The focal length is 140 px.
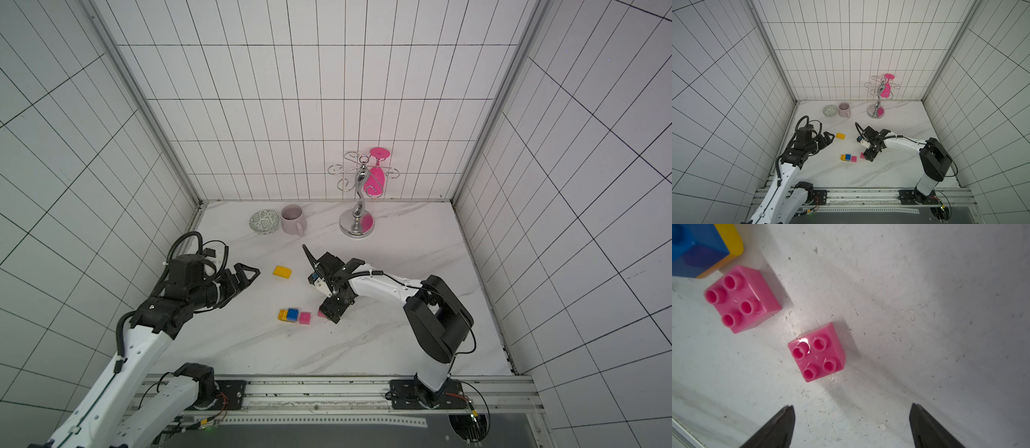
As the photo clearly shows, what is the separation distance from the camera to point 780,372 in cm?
12.4

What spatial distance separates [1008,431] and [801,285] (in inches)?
8.73

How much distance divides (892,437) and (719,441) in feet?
0.61

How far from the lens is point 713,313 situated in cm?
11.3

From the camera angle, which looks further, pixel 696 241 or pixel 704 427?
pixel 704 427

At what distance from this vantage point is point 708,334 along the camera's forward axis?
0.12 meters

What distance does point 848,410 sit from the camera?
0.432ft

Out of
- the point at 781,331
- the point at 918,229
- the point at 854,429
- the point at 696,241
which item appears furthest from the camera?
the point at 854,429

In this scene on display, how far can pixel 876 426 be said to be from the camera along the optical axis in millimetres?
135

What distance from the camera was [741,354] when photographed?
0.12 metres

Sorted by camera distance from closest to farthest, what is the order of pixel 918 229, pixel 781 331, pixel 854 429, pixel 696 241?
pixel 696 241
pixel 918 229
pixel 781 331
pixel 854 429

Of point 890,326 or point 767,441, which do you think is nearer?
point 767,441

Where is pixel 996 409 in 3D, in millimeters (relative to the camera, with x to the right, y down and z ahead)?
(131, 62, 124)

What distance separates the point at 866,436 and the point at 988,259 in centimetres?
17.0

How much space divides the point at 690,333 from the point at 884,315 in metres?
0.17

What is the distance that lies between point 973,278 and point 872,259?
0.07 meters

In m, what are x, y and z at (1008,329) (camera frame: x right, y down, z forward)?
(0.121, -0.005, 0.106)

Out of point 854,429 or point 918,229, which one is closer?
point 918,229

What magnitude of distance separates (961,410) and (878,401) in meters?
0.08

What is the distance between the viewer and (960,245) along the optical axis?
0.305 ft

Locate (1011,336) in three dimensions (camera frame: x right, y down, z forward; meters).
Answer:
(0.124, 0.000, 0.107)

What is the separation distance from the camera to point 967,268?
0.10 m

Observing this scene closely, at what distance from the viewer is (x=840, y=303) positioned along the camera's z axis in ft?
0.35
